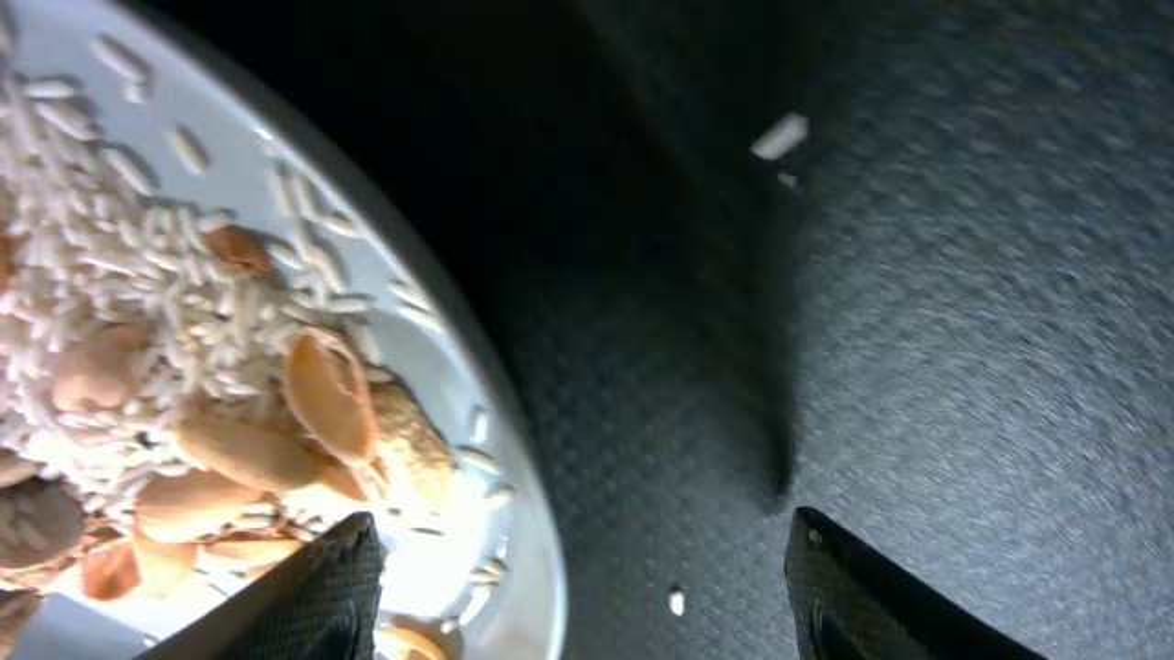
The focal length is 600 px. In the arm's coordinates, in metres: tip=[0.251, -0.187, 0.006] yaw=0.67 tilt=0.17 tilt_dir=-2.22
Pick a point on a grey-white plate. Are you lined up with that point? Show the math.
Grey-white plate: at (210, 99)
Spot straight below the gripper: (594, 488)
Error right in the image ≈ -0.050 m
Error up in the image ≈ 0.065 m
Image right, in the arm's axes = (cos(yaw), sin(yaw)) = (cos(0.67), sin(0.67)) = (0.784, 0.621)
Image up, in the arm's axes = (-sin(yaw), cos(yaw)) = (-0.621, 0.784)
Move = error right × image right + error up × image up = -0.050 × (0.784, 0.621) + 0.065 × (-0.621, 0.784) = (-0.080, 0.020) m
Target = tip + move = (0.251, -0.187) + (-0.080, 0.020) = (0.171, -0.167) m
Length of the move = √((-0.080)² + 0.020²) = 0.082 m
Lined up (within 0.02 m)? 0.082 ≥ 0.02, so no
